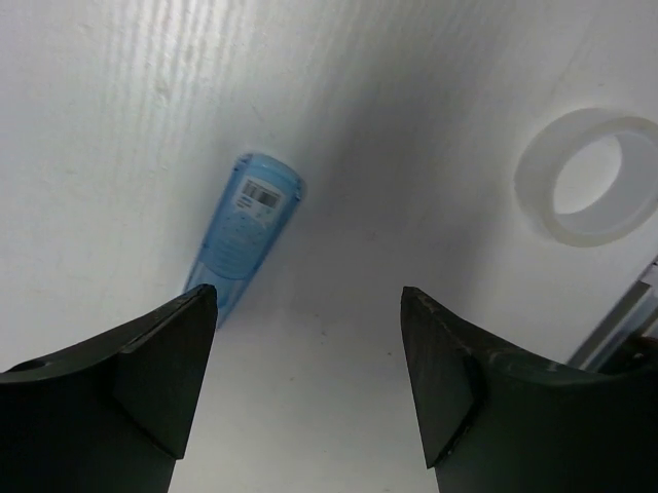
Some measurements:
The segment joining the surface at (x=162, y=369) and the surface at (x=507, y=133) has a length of 14.5 centimeters.
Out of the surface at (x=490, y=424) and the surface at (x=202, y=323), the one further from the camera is the surface at (x=202, y=323).
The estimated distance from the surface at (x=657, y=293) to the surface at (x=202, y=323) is 21.4 centimeters.
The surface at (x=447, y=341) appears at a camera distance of 9.1 centimeters.
